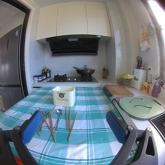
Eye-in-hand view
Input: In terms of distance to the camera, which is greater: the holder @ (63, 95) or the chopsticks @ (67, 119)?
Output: the holder
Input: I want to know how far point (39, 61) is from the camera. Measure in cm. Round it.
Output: approx. 125 cm
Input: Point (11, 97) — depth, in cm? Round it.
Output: approx. 98 cm
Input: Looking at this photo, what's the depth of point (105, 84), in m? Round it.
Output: approx. 0.99 m
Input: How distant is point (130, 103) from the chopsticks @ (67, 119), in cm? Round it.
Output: approx. 43 cm
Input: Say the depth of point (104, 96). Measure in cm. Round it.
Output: approx. 74 cm
